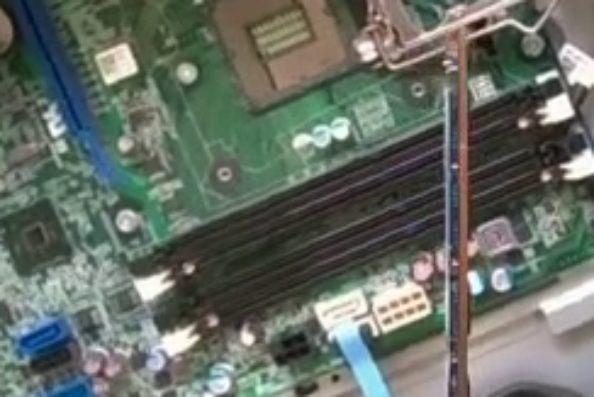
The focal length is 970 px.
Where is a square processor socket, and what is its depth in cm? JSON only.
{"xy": [281, 30], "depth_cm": 34.0}
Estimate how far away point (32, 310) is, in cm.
34.7
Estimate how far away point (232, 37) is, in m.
0.34
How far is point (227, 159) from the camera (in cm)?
34.3
